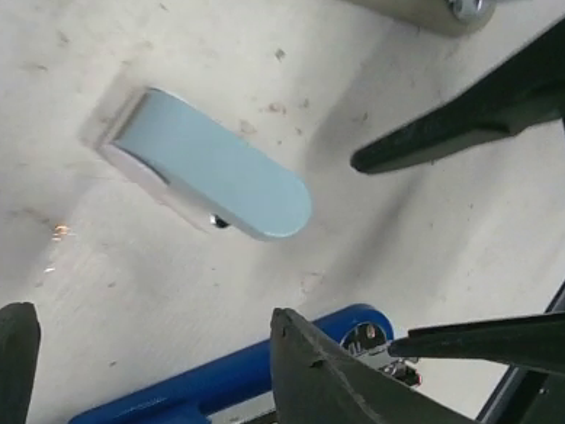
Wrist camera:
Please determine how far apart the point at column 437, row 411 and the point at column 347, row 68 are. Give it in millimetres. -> The distance from the point at column 437, row 411 to the point at column 347, row 68 is 202 millimetres.
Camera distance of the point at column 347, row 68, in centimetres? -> In this image, the depth of the point at column 347, row 68 is roughly 27.2 centimetres.
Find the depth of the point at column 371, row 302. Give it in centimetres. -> The point at column 371, row 302 lies at roughly 29.9 centimetres from the camera.
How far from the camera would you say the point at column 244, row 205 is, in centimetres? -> Looking through the camera, the point at column 244, row 205 is about 19.7 centimetres away.
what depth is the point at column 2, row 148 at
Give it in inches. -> From the viewpoint of this photo, the point at column 2, row 148 is 7.7 inches away.
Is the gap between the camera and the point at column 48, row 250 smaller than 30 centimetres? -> yep
